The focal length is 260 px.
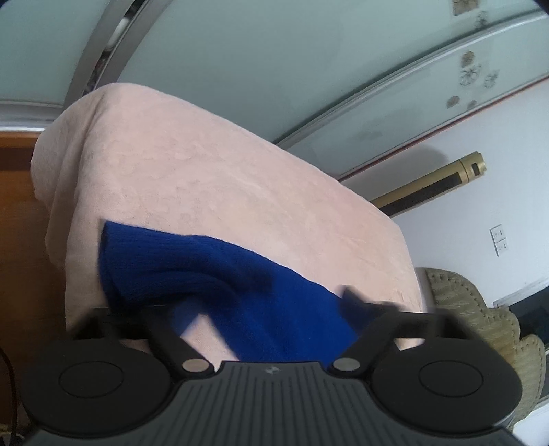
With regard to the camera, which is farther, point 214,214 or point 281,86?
point 281,86

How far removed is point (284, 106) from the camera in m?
0.753

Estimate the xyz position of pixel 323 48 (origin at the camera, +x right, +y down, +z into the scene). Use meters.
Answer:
(0.131, -0.467, 0.538)

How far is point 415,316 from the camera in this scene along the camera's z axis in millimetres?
84

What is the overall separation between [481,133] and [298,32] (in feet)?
4.341

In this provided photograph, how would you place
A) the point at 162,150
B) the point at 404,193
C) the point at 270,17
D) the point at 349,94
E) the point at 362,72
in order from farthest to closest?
the point at 404,193 → the point at 349,94 → the point at 362,72 → the point at 270,17 → the point at 162,150

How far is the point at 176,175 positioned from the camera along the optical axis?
0.572 feet

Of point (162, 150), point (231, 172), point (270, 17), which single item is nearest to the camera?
point (162, 150)

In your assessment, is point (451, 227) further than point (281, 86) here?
Yes

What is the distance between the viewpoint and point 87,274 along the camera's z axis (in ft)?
0.368

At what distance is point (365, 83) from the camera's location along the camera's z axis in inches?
28.14

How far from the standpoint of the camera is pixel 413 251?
1364 millimetres

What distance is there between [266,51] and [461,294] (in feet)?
4.976

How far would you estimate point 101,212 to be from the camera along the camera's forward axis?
128mm

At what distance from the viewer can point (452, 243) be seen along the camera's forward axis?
1.223 metres

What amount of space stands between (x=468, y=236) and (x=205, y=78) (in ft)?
4.899

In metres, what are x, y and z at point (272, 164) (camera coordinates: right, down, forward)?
(0.000, -0.065, 0.255)

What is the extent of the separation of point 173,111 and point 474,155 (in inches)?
52.59

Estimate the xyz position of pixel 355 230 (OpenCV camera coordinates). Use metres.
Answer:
(0.109, 0.002, 0.325)

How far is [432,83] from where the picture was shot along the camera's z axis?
731mm

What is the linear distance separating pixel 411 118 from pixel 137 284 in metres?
1.282

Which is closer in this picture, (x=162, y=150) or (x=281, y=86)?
(x=162, y=150)

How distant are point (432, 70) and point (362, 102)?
0.313 metres
